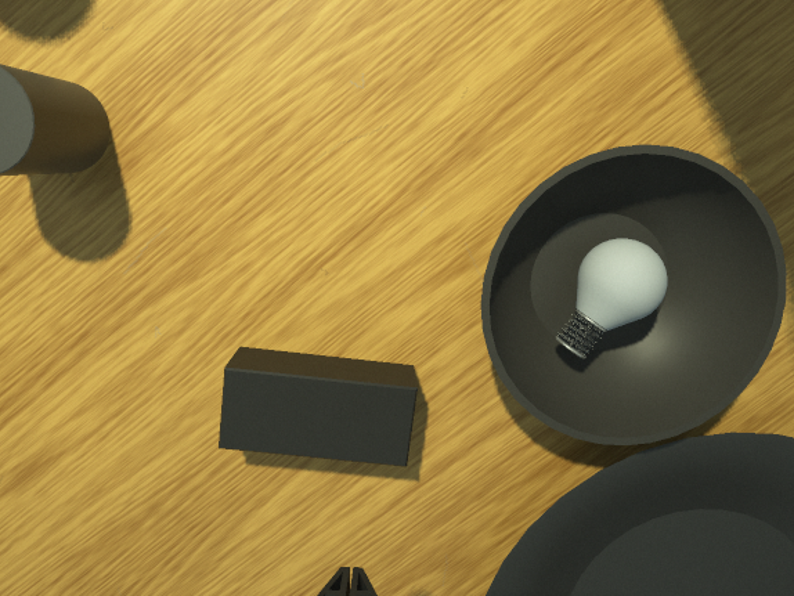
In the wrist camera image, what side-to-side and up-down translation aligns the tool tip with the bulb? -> Right: 8.9 cm, up: 6.5 cm
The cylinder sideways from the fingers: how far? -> Left: 10.3 cm
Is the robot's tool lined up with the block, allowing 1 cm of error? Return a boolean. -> False
